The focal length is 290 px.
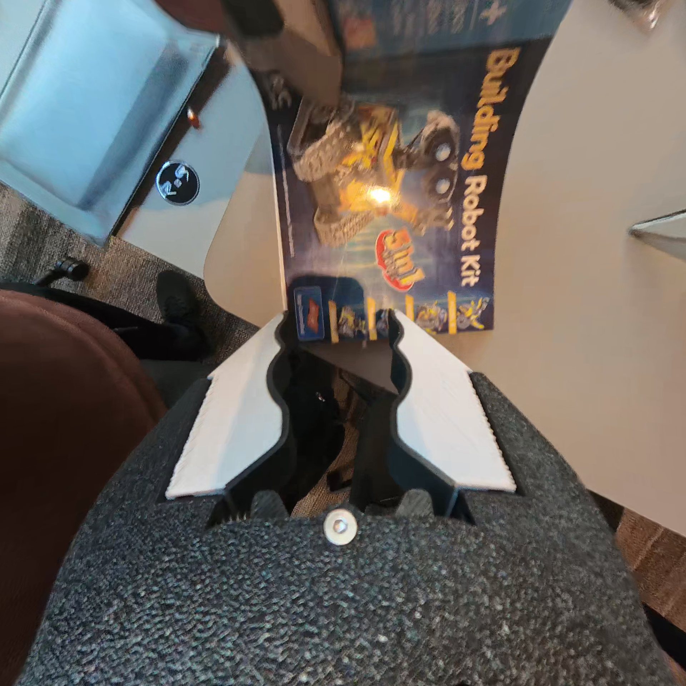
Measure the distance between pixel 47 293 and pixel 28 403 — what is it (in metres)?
0.278

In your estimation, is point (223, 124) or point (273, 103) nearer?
point (273, 103)

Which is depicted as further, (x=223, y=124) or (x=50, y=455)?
(x=223, y=124)

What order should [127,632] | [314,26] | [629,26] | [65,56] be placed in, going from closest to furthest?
[127,632] < [314,26] < [629,26] < [65,56]

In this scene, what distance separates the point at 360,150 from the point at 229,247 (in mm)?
92

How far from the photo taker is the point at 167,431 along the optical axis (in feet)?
0.242

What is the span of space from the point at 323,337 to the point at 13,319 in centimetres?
16.1

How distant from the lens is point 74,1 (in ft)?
0.680

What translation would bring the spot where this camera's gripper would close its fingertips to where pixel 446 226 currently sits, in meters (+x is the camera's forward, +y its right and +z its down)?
(0.012, 0.059, -0.052)

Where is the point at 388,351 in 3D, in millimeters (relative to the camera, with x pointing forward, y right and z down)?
(186, 29, 5)

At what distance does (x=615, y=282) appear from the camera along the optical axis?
0.604ft

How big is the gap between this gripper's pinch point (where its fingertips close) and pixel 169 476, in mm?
106

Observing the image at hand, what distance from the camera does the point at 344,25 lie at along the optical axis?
107mm

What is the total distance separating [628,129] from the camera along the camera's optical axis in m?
0.170

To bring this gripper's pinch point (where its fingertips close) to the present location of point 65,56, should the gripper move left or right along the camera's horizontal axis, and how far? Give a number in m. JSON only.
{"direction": "left", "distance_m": 0.206}

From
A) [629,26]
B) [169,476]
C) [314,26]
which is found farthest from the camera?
[629,26]

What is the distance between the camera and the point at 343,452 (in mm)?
1008

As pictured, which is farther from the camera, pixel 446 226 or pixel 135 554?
pixel 446 226

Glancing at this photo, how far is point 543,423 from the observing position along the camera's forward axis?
198mm

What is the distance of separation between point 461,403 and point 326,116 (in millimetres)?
153

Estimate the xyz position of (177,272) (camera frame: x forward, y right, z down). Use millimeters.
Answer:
(887, -511, -218)

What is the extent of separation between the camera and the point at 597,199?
17.6cm

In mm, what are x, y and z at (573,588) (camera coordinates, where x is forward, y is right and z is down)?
(48, 38, 41)

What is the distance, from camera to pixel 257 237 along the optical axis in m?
0.173

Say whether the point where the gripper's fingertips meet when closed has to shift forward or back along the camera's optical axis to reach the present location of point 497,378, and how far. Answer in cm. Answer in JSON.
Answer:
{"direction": "forward", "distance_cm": 3.9}

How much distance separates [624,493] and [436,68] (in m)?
0.291

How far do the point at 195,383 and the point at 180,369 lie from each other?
23.2 centimetres
